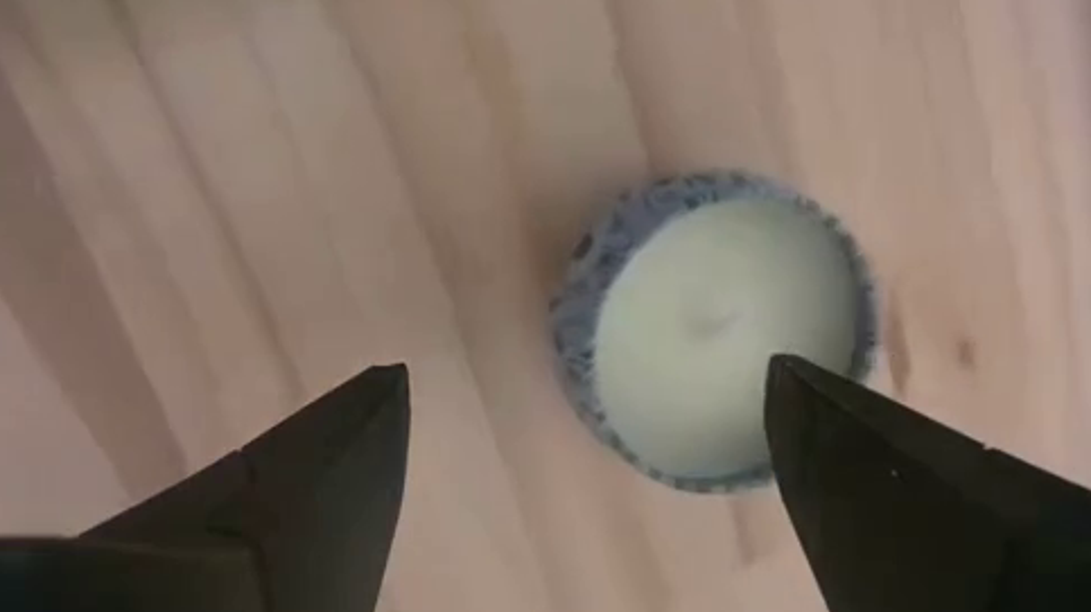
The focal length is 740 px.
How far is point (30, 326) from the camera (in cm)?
14.6
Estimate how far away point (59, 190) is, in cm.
14.2
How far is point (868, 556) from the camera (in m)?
0.08
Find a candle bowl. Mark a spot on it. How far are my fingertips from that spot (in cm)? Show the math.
Where the fingertips would meet: pixel (594, 386), depth ≈ 10.9 cm
Candle bowl: pixel (719, 278), depth ≈ 14.0 cm
Forward = object depth − fingertip depth = 14.0 − 10.9 = 3.1 cm
Right of the fingertips ≈ 2.7 cm
Down from the fingertips ≈ -1.5 cm
Total distance = √(forward² + right² + down²) = √(3.1² + 2.7² + (-1.5)²) = 4.4 cm
